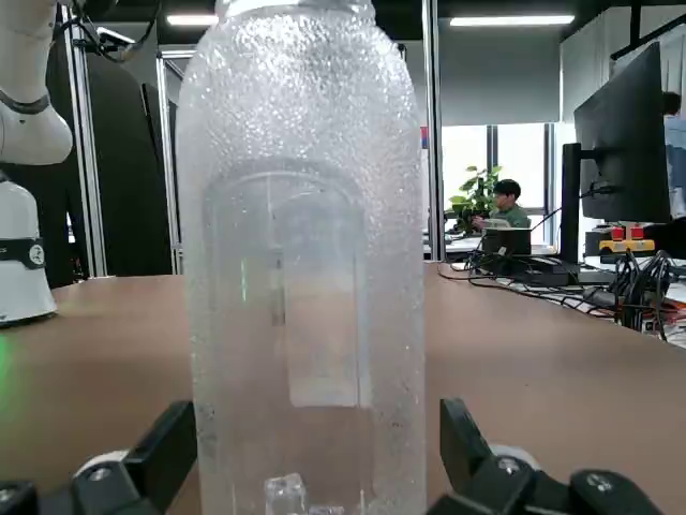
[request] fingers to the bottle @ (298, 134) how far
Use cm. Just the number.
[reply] 9.8
